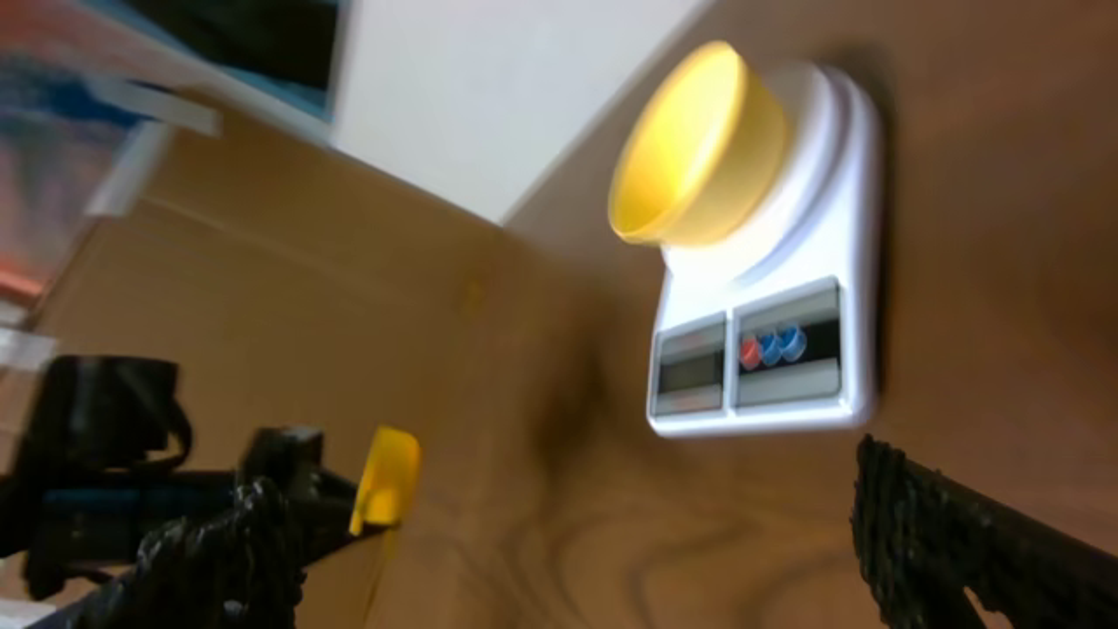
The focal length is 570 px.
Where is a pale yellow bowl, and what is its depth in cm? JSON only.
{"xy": [708, 165], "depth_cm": 27.0}
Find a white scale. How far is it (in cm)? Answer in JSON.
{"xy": [766, 317], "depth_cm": 28.8}
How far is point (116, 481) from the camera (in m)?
0.334
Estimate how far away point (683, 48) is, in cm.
61.9
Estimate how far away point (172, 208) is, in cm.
93.0
